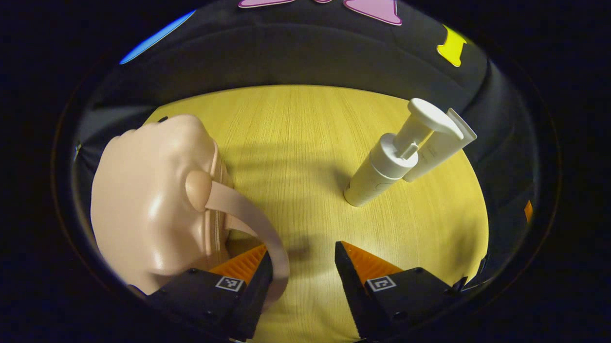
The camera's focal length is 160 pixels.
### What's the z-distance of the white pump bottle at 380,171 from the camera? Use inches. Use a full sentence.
The white pump bottle at 380,171 has a depth from the camera of 5 inches.

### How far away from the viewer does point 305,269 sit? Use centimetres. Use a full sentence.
Relative to the camera, point 305,269 sits at a depth of 17 centimetres.

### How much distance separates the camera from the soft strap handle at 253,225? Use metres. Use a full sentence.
Measured from the camera, the soft strap handle at 253,225 is 0.11 metres away.

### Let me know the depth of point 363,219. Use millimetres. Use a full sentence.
Seen from the camera, point 363,219 lies at a depth of 206 millimetres.

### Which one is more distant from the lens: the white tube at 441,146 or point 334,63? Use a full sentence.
From the camera's viewpoint, the farther of the white tube at 441,146 and point 334,63 is point 334,63.

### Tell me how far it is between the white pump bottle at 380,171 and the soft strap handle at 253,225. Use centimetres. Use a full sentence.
A straight line from the white pump bottle at 380,171 to the soft strap handle at 253,225 would be 11 centimetres long.

